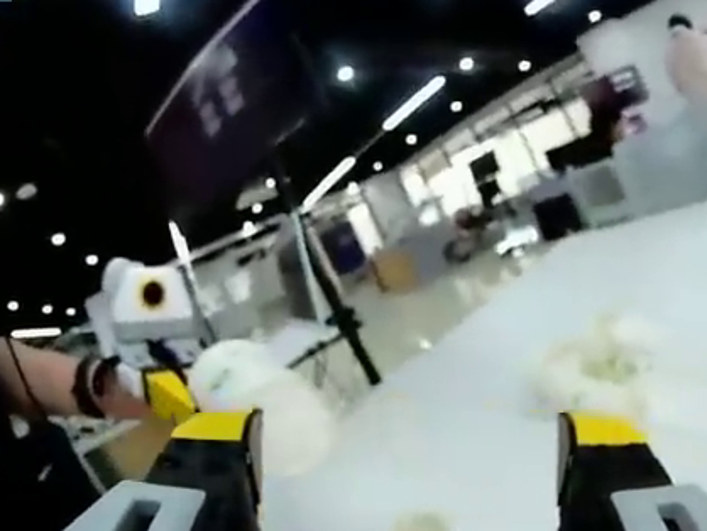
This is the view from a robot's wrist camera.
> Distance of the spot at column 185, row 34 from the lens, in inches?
78.9 in.
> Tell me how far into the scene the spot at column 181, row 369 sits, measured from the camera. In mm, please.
254 mm.
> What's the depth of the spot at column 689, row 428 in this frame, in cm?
19.5 cm.
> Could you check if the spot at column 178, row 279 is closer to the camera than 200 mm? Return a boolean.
False
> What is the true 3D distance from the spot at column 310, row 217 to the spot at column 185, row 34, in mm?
3635 mm.
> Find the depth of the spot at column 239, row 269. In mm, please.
5685 mm.
